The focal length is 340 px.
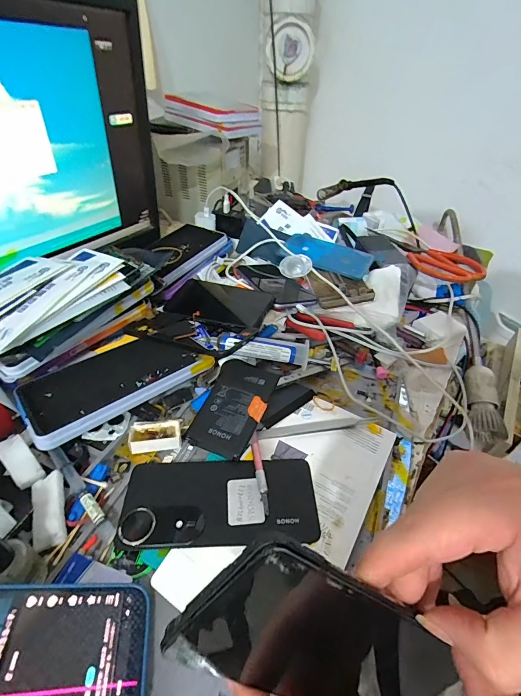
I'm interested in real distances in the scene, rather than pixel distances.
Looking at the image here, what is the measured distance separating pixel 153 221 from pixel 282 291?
0.244 m

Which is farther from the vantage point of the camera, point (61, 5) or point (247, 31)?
point (247, 31)

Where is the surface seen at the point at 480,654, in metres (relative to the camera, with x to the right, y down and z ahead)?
(0.090, 0.126, 0.139)

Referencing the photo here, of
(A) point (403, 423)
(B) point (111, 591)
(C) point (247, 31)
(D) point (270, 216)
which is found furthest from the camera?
(C) point (247, 31)

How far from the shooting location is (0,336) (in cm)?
31.8

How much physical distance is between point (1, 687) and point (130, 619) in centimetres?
6.8

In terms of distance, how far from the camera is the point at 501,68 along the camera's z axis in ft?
1.663

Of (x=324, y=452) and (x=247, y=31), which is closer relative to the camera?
(x=324, y=452)

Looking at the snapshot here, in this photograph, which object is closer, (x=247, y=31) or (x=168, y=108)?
(x=168, y=108)

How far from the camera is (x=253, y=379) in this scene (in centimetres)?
37.1

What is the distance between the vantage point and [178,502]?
0.295 metres

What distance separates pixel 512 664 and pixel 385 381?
0.980ft

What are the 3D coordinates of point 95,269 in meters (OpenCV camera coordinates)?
(-0.184, -0.088, 0.380)

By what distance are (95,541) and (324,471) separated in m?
0.201

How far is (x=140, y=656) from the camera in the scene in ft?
0.697

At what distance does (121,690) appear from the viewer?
19.7 cm

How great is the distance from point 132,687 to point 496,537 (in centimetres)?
21.9

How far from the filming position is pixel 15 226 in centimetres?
39.2

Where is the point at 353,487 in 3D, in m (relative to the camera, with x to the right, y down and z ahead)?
(0.084, 0.126, 0.307)

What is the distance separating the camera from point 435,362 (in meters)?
0.437

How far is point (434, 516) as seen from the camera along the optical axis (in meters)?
0.151

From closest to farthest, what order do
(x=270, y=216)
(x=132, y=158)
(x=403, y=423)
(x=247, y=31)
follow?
1. (x=403, y=423)
2. (x=132, y=158)
3. (x=270, y=216)
4. (x=247, y=31)

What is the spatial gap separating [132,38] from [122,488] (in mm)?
509
